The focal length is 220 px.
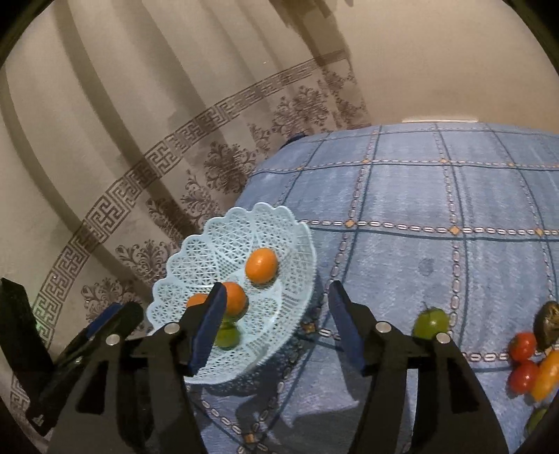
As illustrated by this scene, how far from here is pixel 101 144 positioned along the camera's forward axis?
257 millimetres

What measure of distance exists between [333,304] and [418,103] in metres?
1.06

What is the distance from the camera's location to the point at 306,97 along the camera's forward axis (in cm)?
56.7

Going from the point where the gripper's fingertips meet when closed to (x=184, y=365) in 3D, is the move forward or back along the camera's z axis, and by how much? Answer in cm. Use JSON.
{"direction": "back", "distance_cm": 6.9}

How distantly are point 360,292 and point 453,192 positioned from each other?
17.5cm

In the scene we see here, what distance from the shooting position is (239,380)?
0.17m

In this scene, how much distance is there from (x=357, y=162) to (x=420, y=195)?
0.13 metres

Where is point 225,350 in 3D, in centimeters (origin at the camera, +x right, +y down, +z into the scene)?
(-5.5, 12.6, 19.8)

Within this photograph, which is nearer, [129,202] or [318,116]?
[129,202]

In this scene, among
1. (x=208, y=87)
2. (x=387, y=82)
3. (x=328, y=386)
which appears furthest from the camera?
(x=387, y=82)

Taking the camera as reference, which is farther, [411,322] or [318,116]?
[318,116]

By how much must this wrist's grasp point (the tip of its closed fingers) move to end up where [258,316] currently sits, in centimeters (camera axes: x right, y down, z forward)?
(-2.2, 5.5, 8.9)

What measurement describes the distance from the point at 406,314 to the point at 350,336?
11.0cm

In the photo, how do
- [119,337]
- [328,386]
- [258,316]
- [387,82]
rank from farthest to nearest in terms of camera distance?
[387,82], [258,316], [328,386], [119,337]

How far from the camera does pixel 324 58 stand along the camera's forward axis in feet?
2.35

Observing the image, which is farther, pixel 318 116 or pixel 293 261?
pixel 318 116

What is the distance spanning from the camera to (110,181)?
9.10 inches

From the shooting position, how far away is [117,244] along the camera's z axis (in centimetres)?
25.2

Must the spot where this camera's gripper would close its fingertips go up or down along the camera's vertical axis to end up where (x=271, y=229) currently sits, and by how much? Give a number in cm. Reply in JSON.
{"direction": "up", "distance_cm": 3.8}

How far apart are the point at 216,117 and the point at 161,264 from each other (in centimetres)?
30.1

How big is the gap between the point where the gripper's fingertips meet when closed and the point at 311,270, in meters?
0.05

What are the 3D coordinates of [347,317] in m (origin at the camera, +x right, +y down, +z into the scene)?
(0.031, 0.039, 0.087)

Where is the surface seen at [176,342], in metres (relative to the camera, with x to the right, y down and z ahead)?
(-0.040, 0.044, 0.070)

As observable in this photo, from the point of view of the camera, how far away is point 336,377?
0.14 metres

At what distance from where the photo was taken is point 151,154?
0.921 feet

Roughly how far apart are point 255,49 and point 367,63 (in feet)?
1.96

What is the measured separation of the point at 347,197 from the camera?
0.28 meters
